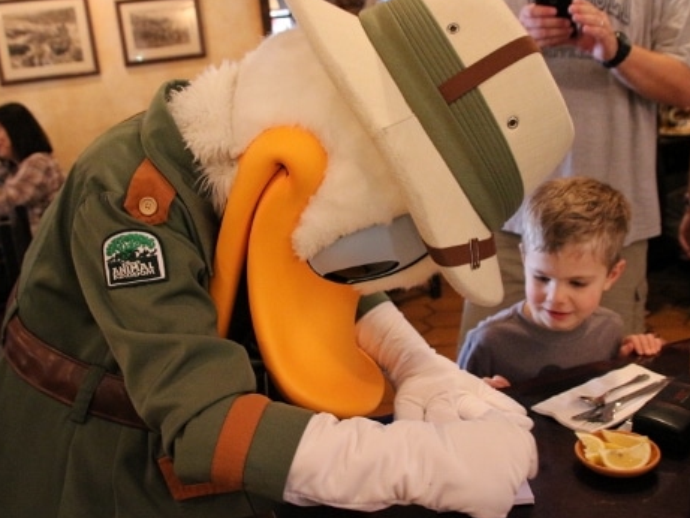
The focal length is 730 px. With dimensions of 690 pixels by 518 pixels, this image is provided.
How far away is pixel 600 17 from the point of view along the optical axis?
5.04 feet

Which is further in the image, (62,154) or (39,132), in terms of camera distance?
(62,154)

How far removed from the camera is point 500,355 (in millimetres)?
1434

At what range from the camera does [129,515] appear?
84 cm

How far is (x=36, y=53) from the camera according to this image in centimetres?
383

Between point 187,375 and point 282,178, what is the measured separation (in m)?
0.23

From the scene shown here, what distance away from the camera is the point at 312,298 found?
886mm

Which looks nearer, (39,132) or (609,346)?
(609,346)

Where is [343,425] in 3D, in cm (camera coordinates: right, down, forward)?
(0, 17, 76)

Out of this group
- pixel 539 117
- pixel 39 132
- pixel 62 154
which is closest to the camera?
pixel 539 117

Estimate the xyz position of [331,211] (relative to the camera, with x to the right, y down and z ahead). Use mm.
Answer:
(-14, -51, 782)

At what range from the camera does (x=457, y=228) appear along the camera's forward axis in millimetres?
781

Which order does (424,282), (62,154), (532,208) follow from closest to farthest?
(424,282)
(532,208)
(62,154)

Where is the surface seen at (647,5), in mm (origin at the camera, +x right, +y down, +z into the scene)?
(685, -575, 1649)

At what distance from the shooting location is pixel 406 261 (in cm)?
86

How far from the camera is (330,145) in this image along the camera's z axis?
0.79 m

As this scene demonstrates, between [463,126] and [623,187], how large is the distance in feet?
3.46

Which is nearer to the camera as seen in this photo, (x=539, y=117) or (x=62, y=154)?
(x=539, y=117)

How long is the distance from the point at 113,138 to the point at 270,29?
3.41m

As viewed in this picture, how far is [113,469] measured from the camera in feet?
2.81

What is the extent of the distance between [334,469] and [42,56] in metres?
3.73

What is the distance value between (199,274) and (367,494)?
0.98 feet

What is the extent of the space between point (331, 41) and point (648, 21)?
121 cm
